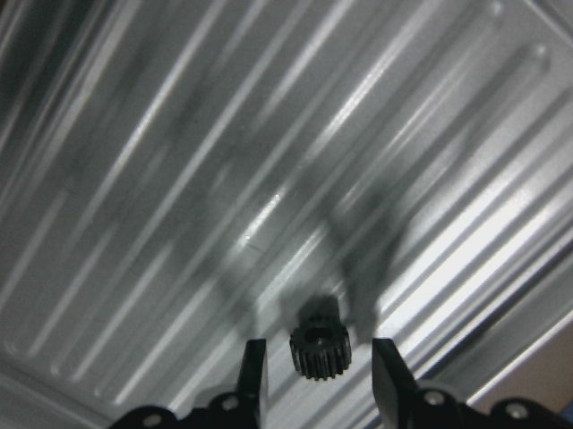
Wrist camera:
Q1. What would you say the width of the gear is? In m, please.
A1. 0.021 m

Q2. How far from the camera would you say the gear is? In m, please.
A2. 0.152 m

